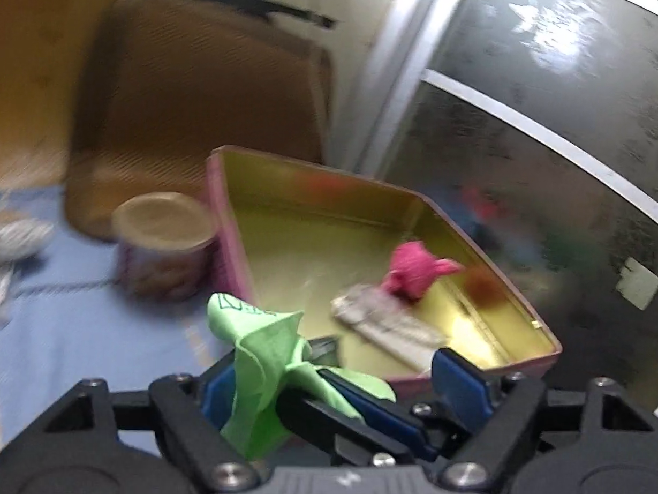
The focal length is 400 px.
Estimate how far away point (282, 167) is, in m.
0.45
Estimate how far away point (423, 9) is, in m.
0.58
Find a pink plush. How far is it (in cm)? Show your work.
Location: (414, 268)
Endpoints: (406, 297), (431, 254)
Span in the image = √((431 - 406)² + (297 - 254)²) = 50 px
True span ≈ 5.5 cm
Distance = focal length · true span / span in the image = 400 · 5.5 / 50 = 44.0 cm
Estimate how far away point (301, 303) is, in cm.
36.5
